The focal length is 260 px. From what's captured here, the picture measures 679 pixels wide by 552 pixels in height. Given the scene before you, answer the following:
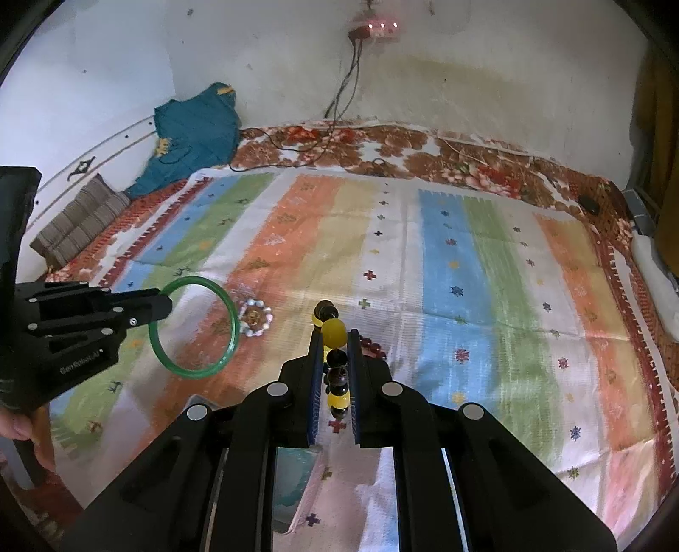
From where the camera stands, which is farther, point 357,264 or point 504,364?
point 357,264

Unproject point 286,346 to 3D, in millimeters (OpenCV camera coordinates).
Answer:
(-69, 90, 331)

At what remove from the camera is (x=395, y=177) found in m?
0.673

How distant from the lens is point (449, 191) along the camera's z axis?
62.3 cm

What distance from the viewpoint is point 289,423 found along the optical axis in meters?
0.066

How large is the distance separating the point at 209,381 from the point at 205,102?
44.55 inches

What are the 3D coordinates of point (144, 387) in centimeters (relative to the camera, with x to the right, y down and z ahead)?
(-27.2, 15.3, 26.7)

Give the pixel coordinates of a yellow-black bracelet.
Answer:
(332, 329)

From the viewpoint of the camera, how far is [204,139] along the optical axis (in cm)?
77.8

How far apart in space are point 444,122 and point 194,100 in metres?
1.062

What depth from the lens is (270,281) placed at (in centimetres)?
41.3

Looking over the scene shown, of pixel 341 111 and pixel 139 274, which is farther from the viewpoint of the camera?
pixel 341 111

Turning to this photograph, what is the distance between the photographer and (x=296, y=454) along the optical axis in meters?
0.226

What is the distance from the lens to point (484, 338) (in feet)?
1.059

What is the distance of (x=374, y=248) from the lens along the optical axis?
0.460 m

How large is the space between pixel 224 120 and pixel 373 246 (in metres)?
0.894

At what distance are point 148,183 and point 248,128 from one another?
1.570ft

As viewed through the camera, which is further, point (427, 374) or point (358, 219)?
point (358, 219)
